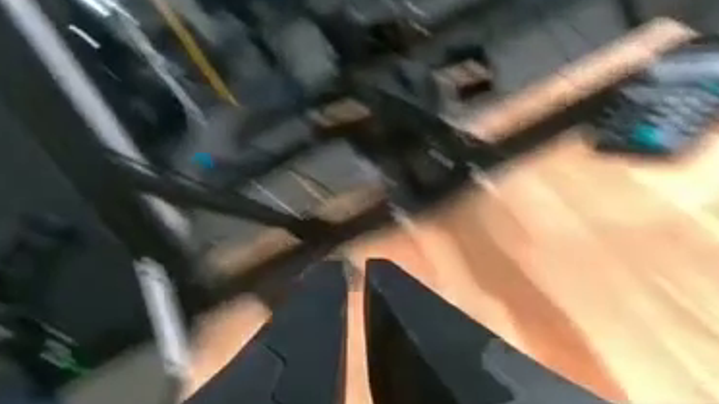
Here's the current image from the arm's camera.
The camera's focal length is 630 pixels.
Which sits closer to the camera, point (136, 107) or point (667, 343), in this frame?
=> Closer: point (667, 343)
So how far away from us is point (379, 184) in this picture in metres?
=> Maybe 0.915 metres.
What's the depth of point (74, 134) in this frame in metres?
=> Maybe 0.721 metres.
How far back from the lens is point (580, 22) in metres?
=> It's about 3.443 metres away.
